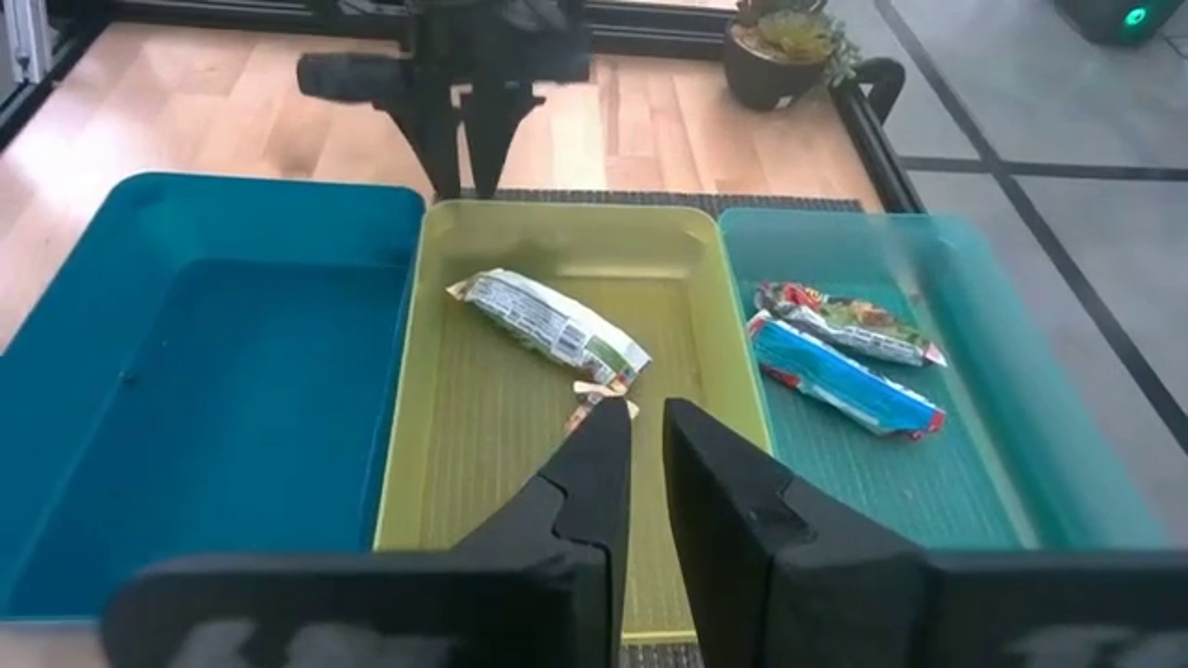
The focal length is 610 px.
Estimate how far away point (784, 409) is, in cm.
39.6
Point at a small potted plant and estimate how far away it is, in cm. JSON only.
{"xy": [789, 52], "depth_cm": 53.7}
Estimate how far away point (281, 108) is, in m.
0.530
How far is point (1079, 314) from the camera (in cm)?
160.7
